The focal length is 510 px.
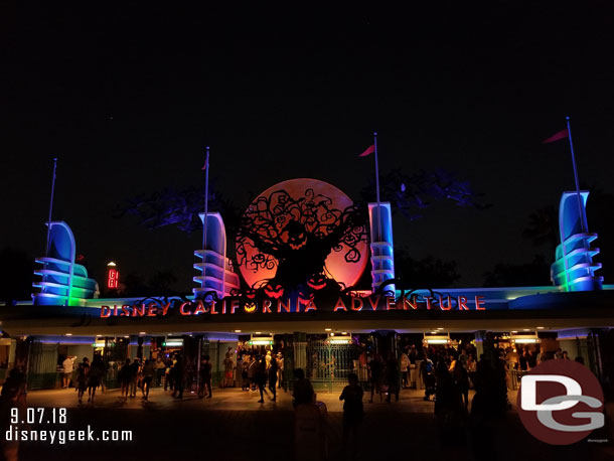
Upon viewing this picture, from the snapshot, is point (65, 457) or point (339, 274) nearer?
point (65, 457)

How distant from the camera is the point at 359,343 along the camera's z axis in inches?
1048

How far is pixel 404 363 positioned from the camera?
1012 inches

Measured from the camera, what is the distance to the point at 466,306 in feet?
80.0

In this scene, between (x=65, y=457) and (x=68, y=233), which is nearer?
(x=65, y=457)

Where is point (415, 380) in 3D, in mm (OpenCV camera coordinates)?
(5726, 7963, 26734)

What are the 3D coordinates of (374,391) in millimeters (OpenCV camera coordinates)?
(3140, 7419, 23344)

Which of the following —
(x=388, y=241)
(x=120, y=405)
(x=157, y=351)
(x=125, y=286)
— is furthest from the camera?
(x=125, y=286)

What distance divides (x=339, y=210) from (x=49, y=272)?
17499 mm

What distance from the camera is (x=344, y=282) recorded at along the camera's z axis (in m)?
29.4

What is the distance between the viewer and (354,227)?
29.5 m

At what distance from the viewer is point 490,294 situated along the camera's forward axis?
1142 inches

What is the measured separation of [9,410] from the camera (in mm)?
8016

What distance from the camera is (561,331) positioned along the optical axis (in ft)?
83.0

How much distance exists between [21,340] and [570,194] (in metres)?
30.0

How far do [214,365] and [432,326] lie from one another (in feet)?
39.7

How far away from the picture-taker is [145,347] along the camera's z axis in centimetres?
3048

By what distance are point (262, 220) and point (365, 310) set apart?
9777mm

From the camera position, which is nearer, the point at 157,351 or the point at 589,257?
the point at 589,257

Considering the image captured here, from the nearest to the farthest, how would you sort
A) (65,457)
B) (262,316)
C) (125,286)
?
1. (65,457)
2. (262,316)
3. (125,286)

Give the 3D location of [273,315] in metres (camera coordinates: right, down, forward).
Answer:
(-1.59, 4.00, 23.77)

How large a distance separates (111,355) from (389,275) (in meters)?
16.8

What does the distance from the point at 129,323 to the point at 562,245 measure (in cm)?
2272
